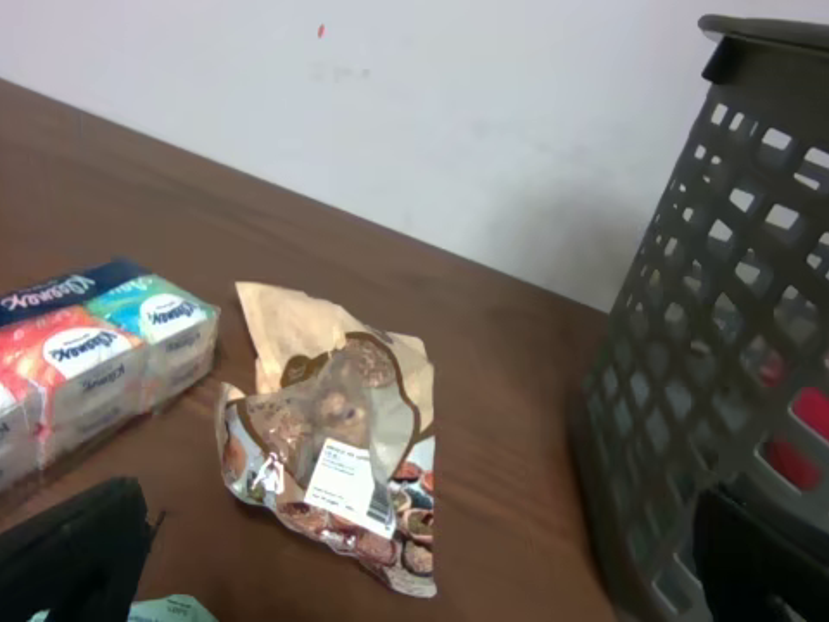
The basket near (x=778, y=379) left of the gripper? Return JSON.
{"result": false}
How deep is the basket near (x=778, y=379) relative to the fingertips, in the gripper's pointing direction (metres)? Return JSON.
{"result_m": 0.106}
